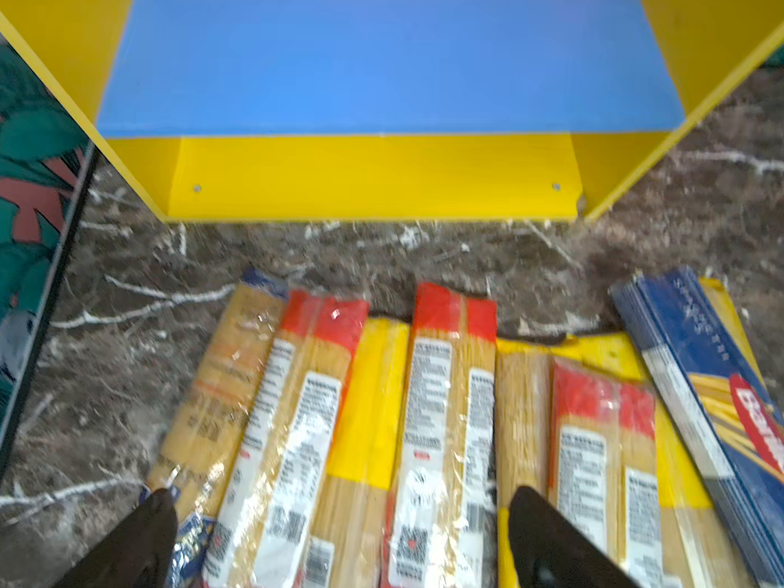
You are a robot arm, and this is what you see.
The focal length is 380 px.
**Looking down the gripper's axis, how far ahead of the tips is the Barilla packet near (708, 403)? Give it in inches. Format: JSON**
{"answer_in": 6.6}

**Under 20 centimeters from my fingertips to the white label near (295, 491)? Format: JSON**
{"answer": false}

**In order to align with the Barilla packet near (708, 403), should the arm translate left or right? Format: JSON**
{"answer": "right"}

